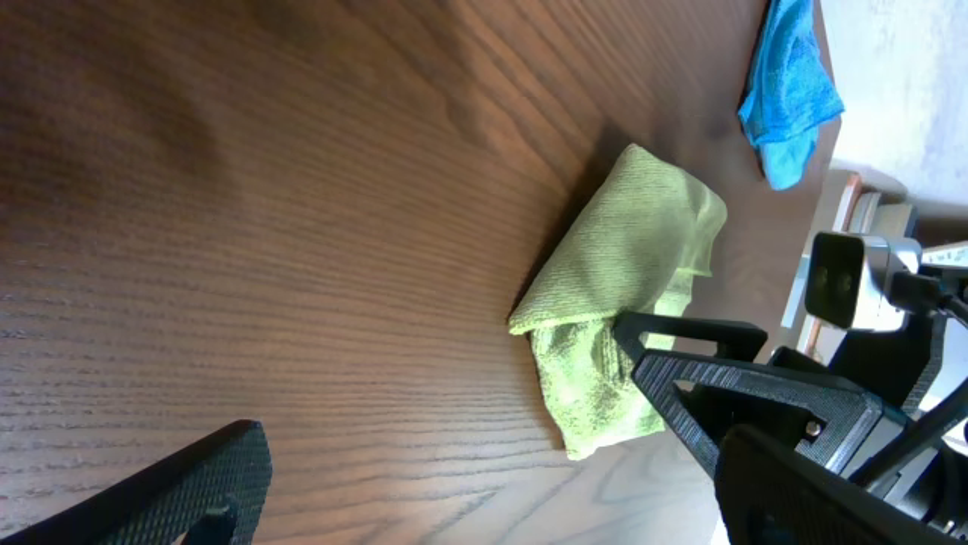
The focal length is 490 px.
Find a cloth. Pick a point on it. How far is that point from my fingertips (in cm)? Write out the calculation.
Where the fingertips would meet: at (483, 447), depth ≈ 9.5 cm
Cloth: at (629, 256), depth ≈ 28.1 cm
Ahead = object depth − fingertip depth = 28.1 − 9.5 = 18.6 cm
Right of the fingertips ≈ 8.2 cm
Down from the fingertips ≈ -4.3 cm
Total distance = √(ahead² + right² + down²) = √(18.6² + 8.2² + (-4.3)²) = 20.8 cm
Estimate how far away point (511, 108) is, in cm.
23.0
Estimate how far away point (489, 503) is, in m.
0.300
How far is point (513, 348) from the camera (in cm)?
27.9
